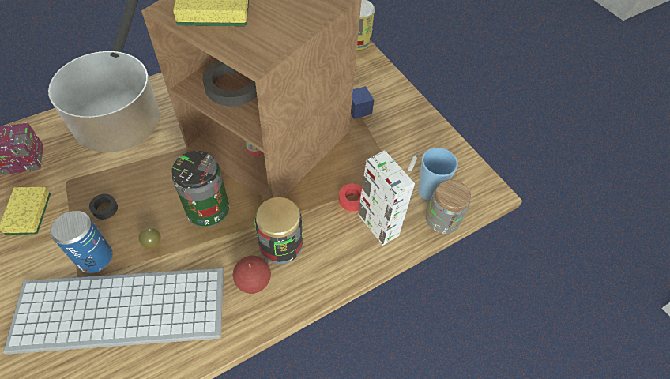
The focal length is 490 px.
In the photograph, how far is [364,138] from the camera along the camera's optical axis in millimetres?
1130

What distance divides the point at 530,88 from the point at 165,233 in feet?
6.66

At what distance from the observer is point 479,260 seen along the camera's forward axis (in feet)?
6.12

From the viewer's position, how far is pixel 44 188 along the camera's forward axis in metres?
0.99

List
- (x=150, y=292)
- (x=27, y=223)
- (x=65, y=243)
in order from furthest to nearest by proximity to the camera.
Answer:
1. (x=27, y=223)
2. (x=150, y=292)
3. (x=65, y=243)

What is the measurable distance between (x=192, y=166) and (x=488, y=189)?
619 millimetres

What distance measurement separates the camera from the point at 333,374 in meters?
1.61

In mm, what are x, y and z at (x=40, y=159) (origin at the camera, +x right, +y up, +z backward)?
(-632, 64, -1054)

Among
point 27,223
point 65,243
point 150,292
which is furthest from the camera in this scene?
point 27,223

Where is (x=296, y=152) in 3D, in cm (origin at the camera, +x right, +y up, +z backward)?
(-7.6, 7.2, -96.6)

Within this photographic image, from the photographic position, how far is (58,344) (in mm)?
828

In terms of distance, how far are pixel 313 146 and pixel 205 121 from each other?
0.26m

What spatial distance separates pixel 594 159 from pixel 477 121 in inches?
20.90

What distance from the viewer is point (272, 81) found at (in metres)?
0.76

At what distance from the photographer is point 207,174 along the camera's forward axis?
87.6 centimetres

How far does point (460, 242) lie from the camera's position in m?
1.91

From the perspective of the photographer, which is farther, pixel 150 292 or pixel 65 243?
pixel 150 292

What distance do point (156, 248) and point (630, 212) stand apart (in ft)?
6.21

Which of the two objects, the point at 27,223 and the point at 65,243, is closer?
the point at 65,243

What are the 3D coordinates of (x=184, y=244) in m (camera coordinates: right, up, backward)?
(-0.294, -0.107, -0.958)

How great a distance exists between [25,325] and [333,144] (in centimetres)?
67.9

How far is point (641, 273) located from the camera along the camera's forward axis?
6.110 ft
